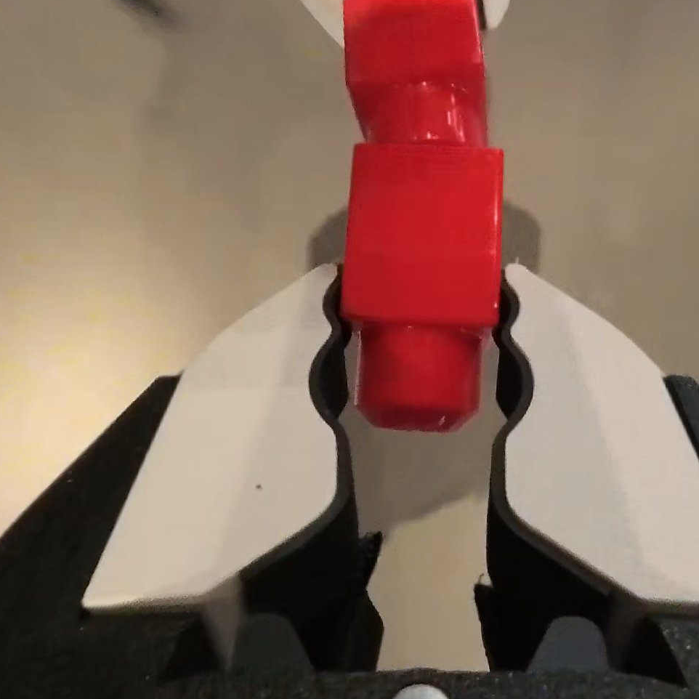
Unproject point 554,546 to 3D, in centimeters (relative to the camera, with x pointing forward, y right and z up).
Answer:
(6.5, 2.4, -2.2)

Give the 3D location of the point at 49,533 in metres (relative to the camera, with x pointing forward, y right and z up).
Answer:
(0.074, -0.034, -0.021)

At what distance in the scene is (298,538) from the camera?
0.07 m

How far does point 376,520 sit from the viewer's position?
0.918ft

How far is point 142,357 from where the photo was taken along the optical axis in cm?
25.5

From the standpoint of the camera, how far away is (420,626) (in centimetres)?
29.0

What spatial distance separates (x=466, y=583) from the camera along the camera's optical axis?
29.1cm

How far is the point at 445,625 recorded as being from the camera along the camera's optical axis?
0.29 m

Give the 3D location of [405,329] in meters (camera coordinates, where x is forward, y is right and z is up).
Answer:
(0.115, 0.012, 0.004)

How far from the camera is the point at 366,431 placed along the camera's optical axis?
27.4 centimetres

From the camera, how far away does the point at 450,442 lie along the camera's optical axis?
28.1cm

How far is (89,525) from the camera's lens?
0.07m
